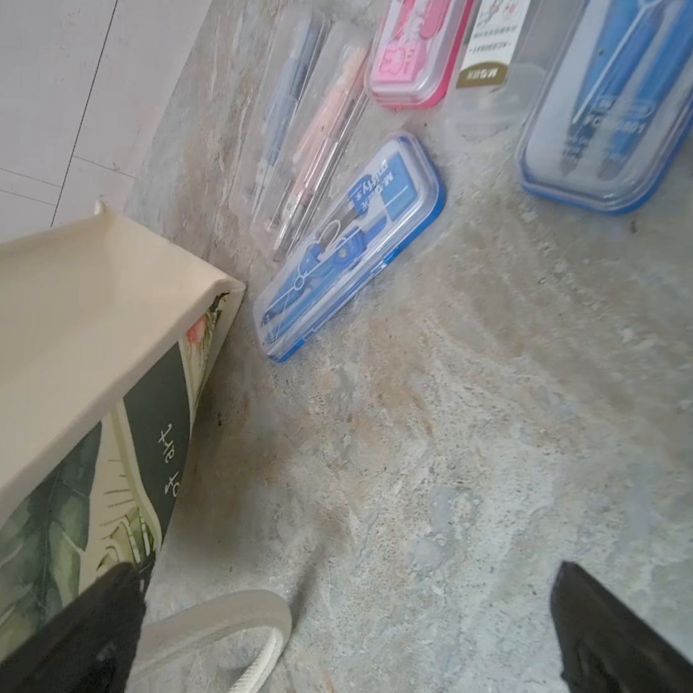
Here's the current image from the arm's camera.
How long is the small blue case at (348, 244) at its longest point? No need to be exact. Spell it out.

fifteen centimetres

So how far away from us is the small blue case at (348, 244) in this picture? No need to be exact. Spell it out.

twenty-three centimetres

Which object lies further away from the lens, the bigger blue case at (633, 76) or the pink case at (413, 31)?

the pink case

